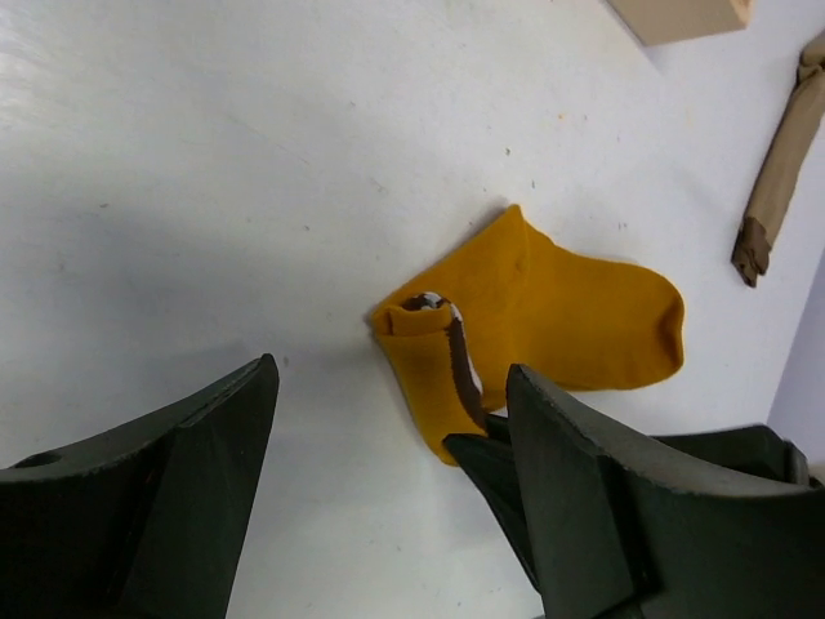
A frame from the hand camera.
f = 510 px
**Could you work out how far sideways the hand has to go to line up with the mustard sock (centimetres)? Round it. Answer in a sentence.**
To line the gripper up with the mustard sock, it needs to move 12 cm right.

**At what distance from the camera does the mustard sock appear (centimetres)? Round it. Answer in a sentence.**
Seen from the camera, the mustard sock lies at a depth of 30 cm.

